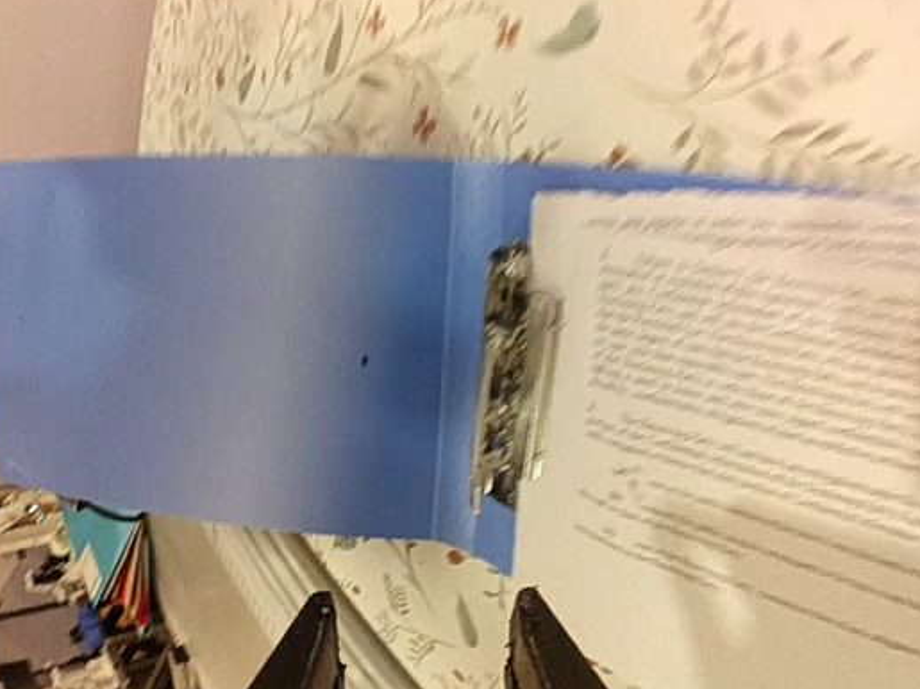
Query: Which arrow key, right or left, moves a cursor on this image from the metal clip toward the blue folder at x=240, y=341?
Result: left
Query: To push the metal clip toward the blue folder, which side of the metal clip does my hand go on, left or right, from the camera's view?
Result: right
